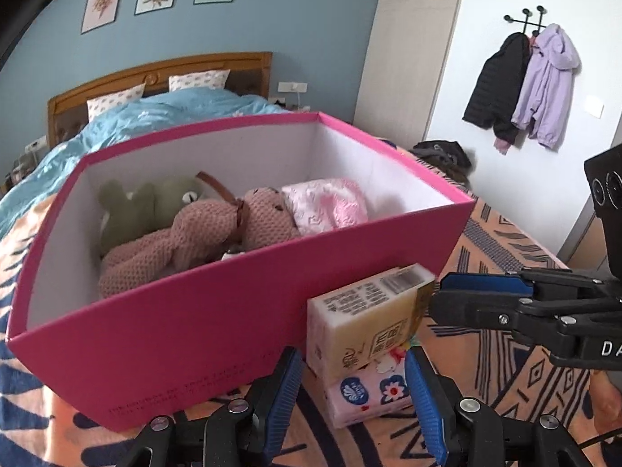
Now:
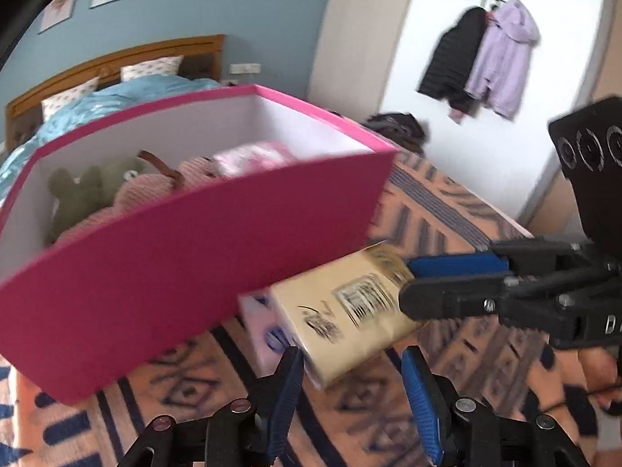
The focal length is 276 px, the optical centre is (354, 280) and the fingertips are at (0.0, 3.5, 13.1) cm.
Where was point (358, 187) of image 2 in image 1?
[440, 242]
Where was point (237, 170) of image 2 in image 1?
[307, 206]
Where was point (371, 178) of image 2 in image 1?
[449, 231]
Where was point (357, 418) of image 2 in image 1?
[419, 464]
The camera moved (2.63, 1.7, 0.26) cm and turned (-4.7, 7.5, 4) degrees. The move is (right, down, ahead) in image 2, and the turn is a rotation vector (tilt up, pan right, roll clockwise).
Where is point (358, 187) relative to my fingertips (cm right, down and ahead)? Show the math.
Match in image 1: (440, 242)
Lens distortion: small
Without the rotation = (440, 242) rotated by (4.7, -7.5, -4) degrees = (399, 216)
Disparity in x = 399 - 358 = 41 px
Pixels from centre = 399 - 354 = 45 px
Depth = (focal length × move right - pixels from centre × move ahead) / disparity = (276 × 2.63 - 45 × 0.26) / 41 = (725.88 - 11.7) / 41 = 714.18 / 41 = 17.4 cm
Right of the camera ≈ 0.3 cm
Down from the camera ≈ -6.1 cm
From the fingertips = (right, down, depth) - fingertips = (0.3, -6.1, 17.4) - (0.0, 3.5, 13.1) = (0.3, -9.6, 4.3) cm
Between the fingers? no
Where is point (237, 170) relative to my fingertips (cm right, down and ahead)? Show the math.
Match in image 1: (307, 206)
Lens distortion: too large to triangulate
Depth by eye ≈ 19.8 cm
Right of the camera ≈ -9.6 cm
Down from the camera ≈ -9.0 cm
From the fingertips = (right, down, depth) - fingertips = (-9.6, -9.0, 19.8) - (0.0, 3.5, 13.1) = (-9.6, -12.5, 6.7) cm
Between the fingers? no
